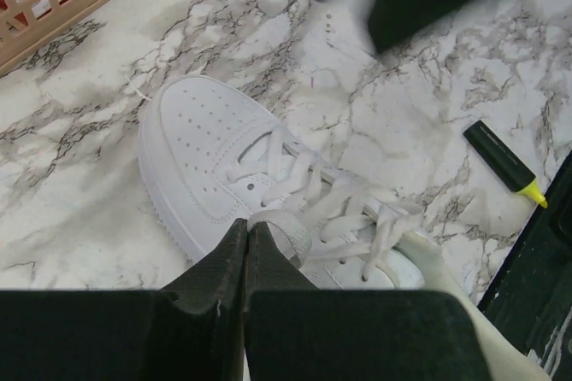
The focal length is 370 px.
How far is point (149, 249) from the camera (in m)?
0.251
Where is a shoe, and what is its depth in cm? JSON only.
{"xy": [228, 167], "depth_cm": 21.4}
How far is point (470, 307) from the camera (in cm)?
19.8
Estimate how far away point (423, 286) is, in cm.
18.6
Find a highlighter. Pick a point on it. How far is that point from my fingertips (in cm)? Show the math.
Where the fingertips would meet: pixel (250, 227), depth ~ 14.9 cm
Highlighter: pixel (500, 158), depth ~ 34.5 cm
Ahead = object depth - fingertip depth = 34.5 - 14.9 = 19.6 cm
Right of the fingertips ~ 22.5 cm
Down from the fingertips ~ -3.9 cm
Distance = sqrt(ahead**2 + right**2 + down**2) = sqrt(19.6**2 + 22.5**2 + (-3.9)**2) = 30.1 cm
